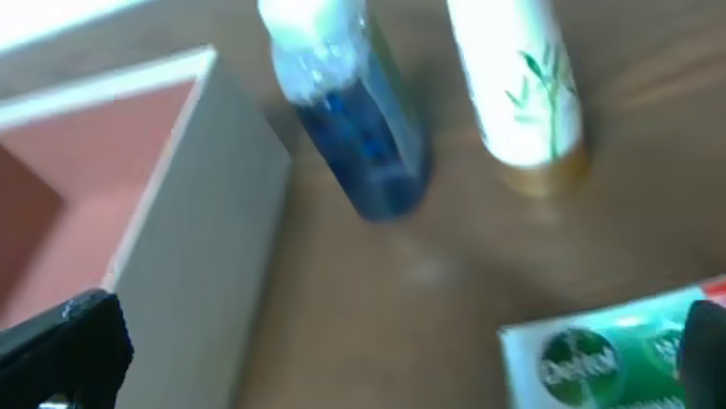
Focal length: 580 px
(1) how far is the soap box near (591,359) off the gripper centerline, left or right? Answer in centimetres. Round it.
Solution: right: 7
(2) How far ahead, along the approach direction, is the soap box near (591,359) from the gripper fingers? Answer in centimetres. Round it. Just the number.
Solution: 8
